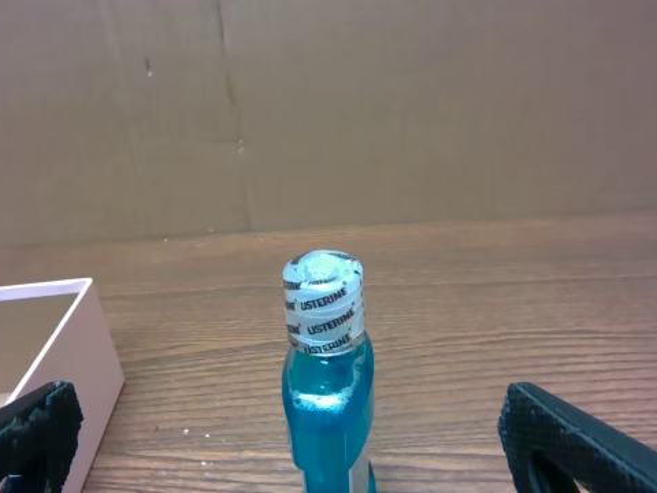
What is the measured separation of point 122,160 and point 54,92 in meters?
0.117

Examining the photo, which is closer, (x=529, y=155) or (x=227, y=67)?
(x=227, y=67)

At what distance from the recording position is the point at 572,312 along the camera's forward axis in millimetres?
429

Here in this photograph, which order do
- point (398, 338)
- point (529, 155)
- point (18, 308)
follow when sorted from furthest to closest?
point (529, 155)
point (398, 338)
point (18, 308)

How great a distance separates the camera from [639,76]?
548mm

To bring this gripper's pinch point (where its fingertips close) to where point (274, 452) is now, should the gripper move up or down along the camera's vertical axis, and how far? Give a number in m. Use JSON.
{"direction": "down", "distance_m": 0.106}

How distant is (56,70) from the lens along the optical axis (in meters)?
0.521

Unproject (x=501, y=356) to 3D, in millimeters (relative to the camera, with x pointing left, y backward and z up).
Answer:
(-141, -380, -91)

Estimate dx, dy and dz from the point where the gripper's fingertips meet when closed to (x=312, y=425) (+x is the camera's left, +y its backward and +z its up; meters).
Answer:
(-0.004, -0.072, -0.032)

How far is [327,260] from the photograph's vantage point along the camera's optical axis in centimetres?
17.6

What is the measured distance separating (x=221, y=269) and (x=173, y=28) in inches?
11.55

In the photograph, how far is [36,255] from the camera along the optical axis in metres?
0.608

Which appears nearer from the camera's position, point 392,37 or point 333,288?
point 333,288

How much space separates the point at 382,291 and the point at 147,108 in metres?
0.372

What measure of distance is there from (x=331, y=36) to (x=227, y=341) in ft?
1.198

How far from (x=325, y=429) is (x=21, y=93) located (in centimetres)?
60.1

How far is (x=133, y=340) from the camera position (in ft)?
1.369

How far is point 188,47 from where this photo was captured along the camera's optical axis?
51.7 centimetres

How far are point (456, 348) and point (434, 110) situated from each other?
306mm

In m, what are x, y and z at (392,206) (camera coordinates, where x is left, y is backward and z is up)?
(-0.085, -0.616, 0.055)

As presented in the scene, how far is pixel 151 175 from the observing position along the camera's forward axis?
0.588m

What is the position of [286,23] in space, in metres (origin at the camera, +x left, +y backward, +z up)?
(0.049, -0.511, 0.258)

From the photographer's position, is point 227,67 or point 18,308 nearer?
point 18,308

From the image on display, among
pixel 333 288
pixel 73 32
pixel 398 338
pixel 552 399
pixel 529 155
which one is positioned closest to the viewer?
pixel 552 399

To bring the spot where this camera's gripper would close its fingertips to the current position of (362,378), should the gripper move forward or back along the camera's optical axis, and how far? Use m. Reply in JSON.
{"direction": "forward", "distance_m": 0.084}

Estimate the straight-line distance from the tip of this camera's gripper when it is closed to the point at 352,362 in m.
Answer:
0.085

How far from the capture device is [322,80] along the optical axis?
54.0 centimetres
